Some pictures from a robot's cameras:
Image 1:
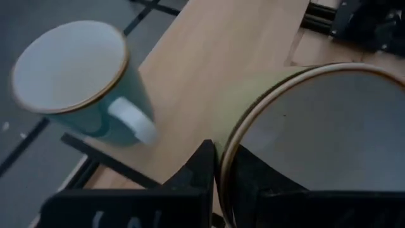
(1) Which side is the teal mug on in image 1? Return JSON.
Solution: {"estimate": "left"}
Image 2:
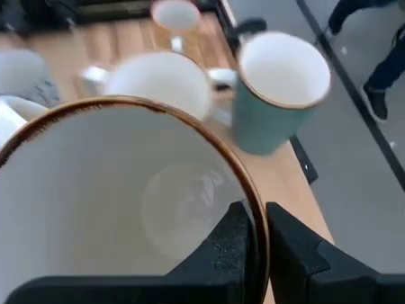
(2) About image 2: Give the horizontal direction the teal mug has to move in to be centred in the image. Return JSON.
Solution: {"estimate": "left"}
